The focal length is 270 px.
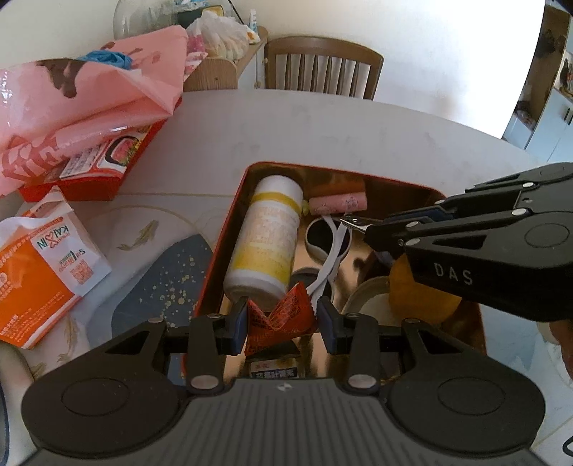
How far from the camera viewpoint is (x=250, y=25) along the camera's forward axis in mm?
692

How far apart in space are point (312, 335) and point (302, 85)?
3.393ft

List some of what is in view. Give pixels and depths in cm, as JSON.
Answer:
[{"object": "orange ball", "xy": [415, 294], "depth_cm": 14.2}, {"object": "open red tin", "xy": [229, 229], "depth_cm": 18.7}, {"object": "pink roll", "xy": [338, 203], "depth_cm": 23.5}, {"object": "wooden chair", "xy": [324, 48], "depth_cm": 81.8}, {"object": "crumpled red packet", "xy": [278, 315], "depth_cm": 13.5}]

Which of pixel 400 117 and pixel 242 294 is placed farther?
pixel 400 117

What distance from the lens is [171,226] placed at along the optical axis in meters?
0.256

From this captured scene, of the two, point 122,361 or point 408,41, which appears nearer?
point 122,361

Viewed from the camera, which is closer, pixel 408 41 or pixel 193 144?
pixel 193 144

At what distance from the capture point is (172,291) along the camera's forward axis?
21.3 centimetres

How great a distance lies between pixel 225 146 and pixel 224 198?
10.4 cm

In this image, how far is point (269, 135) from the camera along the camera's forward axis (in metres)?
0.364

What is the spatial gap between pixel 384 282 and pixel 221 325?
0.138m

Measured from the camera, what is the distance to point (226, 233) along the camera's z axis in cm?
18.1

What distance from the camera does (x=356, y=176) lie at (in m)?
0.221

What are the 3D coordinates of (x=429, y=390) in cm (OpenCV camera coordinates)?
(3.6, 3.7, 5.1)

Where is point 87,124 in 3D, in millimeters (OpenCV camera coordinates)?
(-164, -96, 166)

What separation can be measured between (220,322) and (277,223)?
10.5 centimetres

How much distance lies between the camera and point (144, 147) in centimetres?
33.9

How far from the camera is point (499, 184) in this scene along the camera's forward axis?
0.122m
